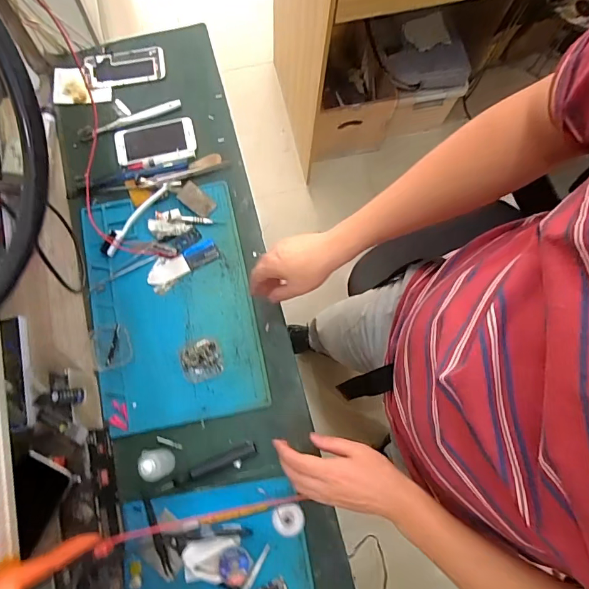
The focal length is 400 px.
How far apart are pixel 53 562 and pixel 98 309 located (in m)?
0.380

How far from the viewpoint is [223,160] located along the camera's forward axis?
68.1 centimetres

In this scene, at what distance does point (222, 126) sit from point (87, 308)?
0.383 m

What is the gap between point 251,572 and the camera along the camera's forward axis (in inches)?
19.35

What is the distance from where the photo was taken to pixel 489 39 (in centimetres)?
154.7

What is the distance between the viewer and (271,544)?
0.503 meters

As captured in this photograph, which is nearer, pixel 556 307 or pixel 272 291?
pixel 556 307

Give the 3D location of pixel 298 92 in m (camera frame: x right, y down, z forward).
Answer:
(0.000, -0.681, 1.443)

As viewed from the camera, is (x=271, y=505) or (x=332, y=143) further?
(x=332, y=143)

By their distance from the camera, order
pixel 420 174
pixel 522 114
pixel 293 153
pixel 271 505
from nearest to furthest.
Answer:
pixel 522 114, pixel 420 174, pixel 271 505, pixel 293 153

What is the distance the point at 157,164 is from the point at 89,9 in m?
2.175

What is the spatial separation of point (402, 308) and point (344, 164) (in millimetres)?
1149

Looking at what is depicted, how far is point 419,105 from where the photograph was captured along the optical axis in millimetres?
1458

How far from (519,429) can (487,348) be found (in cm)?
6.0

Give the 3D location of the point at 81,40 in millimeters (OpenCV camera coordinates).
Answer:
(-386, -448, 726)

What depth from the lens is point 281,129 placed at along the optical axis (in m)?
1.588

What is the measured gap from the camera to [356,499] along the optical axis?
0.427 meters

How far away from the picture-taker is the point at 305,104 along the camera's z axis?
1431 mm

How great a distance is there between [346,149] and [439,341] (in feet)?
4.291

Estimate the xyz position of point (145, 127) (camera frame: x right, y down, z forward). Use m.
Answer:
(-0.262, -0.284, 0.696)

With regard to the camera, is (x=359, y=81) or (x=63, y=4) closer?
(x=63, y=4)

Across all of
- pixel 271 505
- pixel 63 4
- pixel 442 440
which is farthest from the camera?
pixel 63 4

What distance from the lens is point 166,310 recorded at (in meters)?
0.606
